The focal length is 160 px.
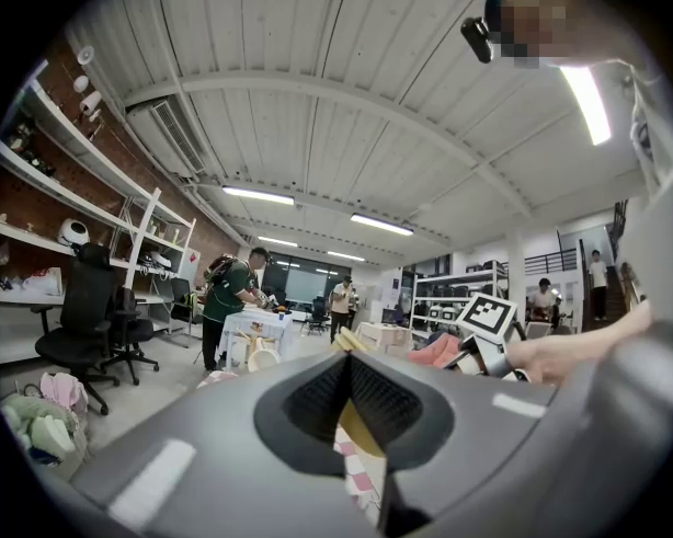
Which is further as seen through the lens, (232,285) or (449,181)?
(449,181)

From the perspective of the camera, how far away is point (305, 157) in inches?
78.25

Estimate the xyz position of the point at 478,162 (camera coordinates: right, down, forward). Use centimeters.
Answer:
(146.9, -112.8, 122.2)

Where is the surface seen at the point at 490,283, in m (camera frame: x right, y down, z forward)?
(2.461, 0.218, 2.055)

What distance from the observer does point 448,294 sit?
2.803m

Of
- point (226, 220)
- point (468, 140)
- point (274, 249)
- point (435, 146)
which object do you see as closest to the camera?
point (468, 140)

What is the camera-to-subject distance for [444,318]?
265.5cm

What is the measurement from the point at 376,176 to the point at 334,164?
1.985 ft

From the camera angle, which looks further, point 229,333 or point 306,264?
point 306,264

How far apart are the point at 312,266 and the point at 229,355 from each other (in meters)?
4.029

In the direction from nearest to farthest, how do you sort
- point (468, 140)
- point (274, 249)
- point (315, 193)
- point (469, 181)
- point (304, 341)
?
point (468, 140) < point (469, 181) < point (315, 193) < point (304, 341) < point (274, 249)

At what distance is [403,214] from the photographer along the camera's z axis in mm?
2895

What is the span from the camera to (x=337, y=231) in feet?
13.965

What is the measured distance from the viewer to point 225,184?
7.472 ft

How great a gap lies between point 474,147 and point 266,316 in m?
3.035

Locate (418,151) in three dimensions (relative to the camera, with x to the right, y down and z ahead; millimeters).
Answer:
(921, -1352, 1548)

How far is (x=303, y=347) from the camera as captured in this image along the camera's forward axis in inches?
124.07

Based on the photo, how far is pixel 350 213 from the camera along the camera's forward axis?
288.1 centimetres

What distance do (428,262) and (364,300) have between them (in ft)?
7.947

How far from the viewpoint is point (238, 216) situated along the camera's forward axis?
4158 mm

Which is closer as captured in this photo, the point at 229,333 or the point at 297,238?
the point at 229,333

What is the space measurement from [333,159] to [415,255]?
3865 millimetres

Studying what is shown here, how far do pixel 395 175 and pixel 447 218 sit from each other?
143.9 cm
